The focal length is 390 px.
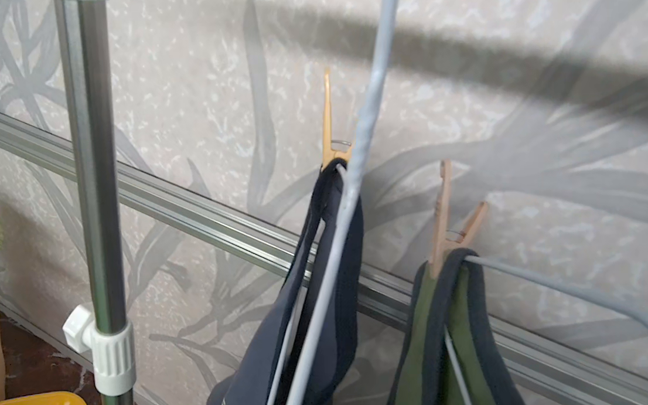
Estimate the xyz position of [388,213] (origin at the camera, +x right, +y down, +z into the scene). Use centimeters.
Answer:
(5.3, 1.1, 37.6)

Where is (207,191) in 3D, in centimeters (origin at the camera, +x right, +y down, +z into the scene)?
(-13.4, -1.1, 43.2)

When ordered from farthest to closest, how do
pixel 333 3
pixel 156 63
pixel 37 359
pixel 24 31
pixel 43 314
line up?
pixel 43 314
pixel 37 359
pixel 24 31
pixel 156 63
pixel 333 3

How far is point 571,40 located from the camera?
0.976 ft

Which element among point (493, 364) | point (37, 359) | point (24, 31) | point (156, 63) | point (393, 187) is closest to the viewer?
point (493, 364)

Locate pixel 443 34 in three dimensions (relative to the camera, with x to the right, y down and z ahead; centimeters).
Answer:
(7.9, -10.9, 31.6)

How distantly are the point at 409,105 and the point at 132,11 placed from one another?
0.281 metres

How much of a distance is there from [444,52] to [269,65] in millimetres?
140

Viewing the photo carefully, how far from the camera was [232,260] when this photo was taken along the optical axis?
457 millimetres

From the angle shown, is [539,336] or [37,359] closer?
[539,336]

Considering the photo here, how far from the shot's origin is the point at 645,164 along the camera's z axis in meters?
0.311

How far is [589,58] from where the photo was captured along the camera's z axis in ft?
0.980

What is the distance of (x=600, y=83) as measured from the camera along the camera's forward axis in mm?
301

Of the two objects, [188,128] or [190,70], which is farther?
[188,128]

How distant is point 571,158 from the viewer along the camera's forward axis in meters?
0.321

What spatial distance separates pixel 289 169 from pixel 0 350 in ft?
1.624

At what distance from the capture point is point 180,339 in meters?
0.542

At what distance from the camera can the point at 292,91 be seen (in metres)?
0.363

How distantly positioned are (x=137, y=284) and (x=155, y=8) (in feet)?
1.130

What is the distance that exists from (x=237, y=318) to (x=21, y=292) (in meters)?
0.483

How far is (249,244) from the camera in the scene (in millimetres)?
400

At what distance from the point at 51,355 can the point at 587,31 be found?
80.6 centimetres

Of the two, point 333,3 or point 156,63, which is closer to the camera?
point 333,3
